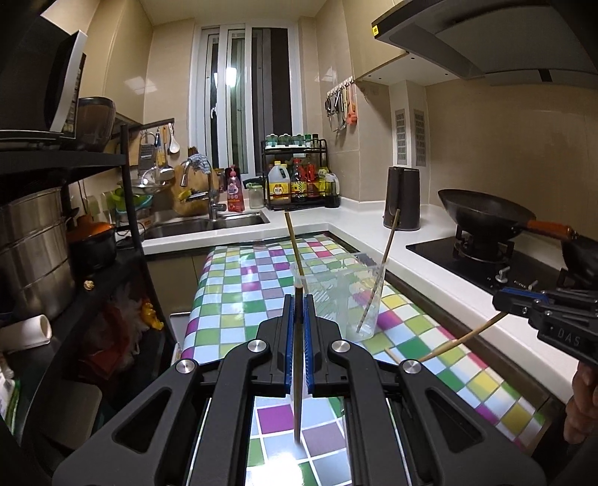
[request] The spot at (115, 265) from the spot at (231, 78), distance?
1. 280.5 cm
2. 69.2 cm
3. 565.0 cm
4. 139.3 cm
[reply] 4
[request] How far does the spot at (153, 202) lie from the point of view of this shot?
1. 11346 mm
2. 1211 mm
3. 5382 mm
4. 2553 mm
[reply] 2
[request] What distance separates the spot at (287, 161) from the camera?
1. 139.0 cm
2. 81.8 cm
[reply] 1
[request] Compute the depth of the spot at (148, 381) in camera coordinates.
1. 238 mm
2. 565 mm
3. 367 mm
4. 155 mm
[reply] 2
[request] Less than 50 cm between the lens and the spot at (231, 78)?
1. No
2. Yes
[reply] 1
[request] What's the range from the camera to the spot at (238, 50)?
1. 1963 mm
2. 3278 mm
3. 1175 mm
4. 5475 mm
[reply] 3
